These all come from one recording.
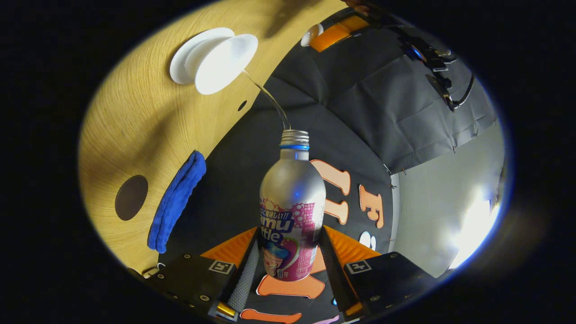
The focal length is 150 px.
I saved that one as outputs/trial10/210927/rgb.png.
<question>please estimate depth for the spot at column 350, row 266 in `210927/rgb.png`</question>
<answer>6.0cm</answer>
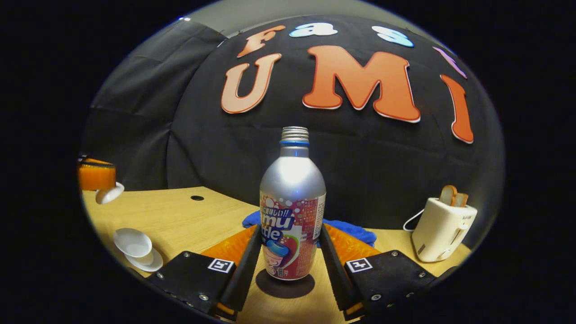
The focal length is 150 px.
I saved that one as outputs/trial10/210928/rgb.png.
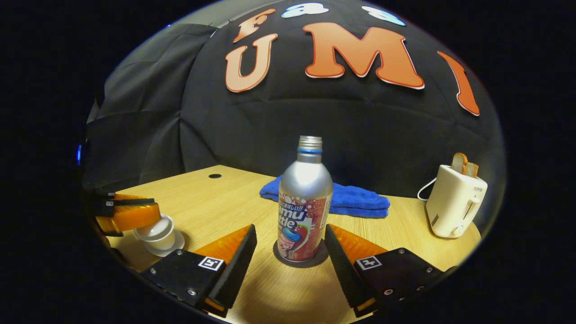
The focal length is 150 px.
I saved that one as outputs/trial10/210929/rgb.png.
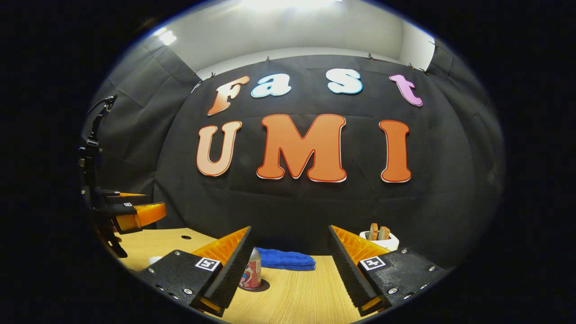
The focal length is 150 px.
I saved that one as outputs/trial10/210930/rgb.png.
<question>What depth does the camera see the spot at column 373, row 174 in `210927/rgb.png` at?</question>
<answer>92.2cm</answer>
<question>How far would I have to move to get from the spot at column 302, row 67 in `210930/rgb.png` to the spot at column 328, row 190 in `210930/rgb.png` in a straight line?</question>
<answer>77.6cm</answer>
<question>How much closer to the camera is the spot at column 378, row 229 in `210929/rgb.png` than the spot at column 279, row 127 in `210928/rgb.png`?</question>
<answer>18.6cm</answer>
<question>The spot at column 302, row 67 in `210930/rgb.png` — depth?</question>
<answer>65.7cm</answer>
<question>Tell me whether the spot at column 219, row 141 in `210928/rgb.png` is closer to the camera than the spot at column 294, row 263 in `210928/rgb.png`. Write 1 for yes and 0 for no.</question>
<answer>0</answer>
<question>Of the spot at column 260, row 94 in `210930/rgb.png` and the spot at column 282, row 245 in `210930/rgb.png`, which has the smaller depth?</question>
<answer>the spot at column 282, row 245 in `210930/rgb.png`</answer>
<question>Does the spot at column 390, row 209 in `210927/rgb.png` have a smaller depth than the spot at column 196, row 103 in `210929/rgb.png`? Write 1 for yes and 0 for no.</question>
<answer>0</answer>
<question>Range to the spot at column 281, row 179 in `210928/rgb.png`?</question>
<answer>10.7cm</answer>
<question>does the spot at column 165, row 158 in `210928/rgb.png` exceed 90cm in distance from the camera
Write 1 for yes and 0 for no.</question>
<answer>0</answer>
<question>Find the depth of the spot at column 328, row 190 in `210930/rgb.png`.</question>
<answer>47.6cm</answer>
